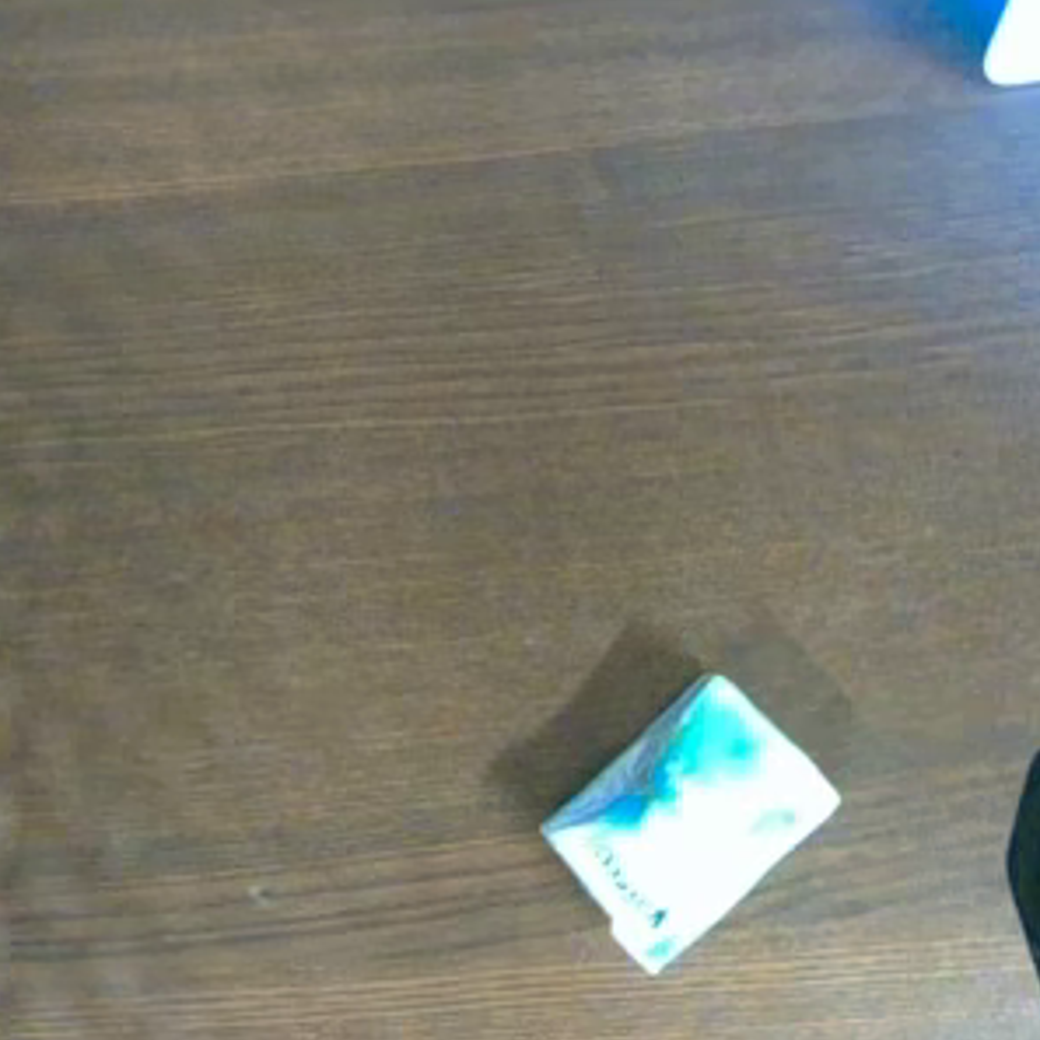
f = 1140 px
Q1. Judging by the image, how wide do you think the small green tissue packet is in meters?
A1. 0.073 metres

